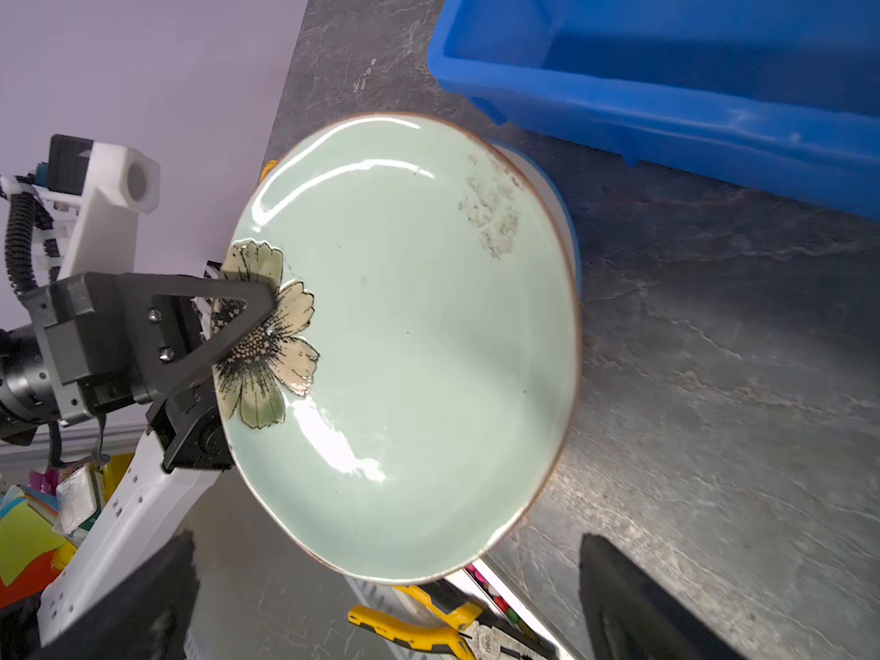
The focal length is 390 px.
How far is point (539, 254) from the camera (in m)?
0.133
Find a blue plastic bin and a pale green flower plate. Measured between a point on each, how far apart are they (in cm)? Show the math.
Blue plastic bin: pixel (727, 109), depth ≈ 13.7 cm
Pale green flower plate: pixel (398, 390), depth ≈ 17.9 cm
Difference in the image plane ≈ 15.0 cm
Depth difference = 17.9 - 13.7 = 4.2 cm
Distance = sqrt(difference in the image plane^2 + depth difference^2) = sqrt(15.0^2 + 4.2^2) = 15.6 cm
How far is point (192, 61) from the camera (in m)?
0.485
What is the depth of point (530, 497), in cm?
13.7
